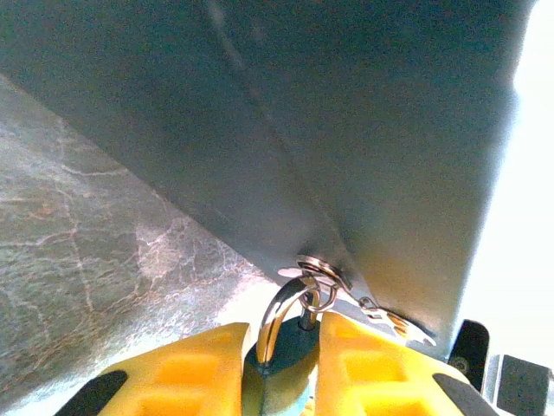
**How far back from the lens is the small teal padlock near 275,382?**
around 7.7 cm

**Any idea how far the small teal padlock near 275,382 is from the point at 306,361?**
around 0.9 cm

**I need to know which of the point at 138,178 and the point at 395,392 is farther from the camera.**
the point at 138,178

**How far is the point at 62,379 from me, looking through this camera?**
around 8.2 cm

